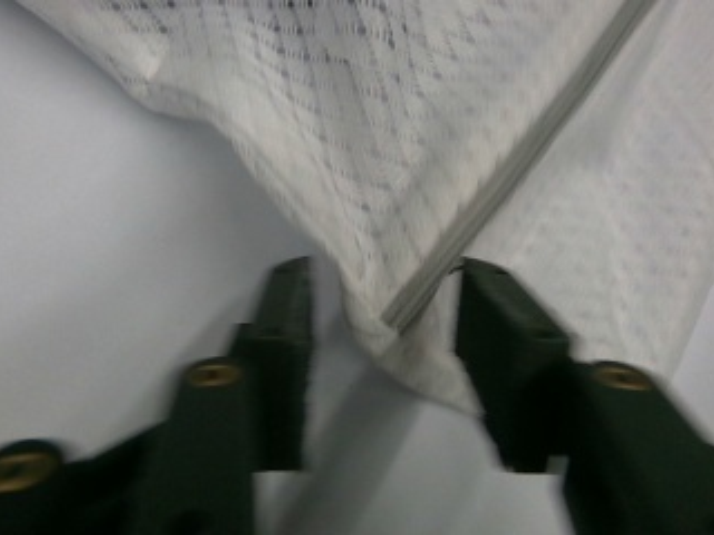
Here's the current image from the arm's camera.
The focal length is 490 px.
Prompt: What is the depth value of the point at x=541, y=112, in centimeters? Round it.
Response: Estimated at 15 cm.

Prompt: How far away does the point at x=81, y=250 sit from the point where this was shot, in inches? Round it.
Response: Its depth is about 5 in.

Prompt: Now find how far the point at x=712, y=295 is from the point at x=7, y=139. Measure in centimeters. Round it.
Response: approx 22 cm

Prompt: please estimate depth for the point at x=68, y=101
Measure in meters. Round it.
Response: The point at x=68, y=101 sits about 0.15 m away.

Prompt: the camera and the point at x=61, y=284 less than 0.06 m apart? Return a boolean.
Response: false

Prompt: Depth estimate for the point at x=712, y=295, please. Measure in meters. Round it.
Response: That's 0.15 m.

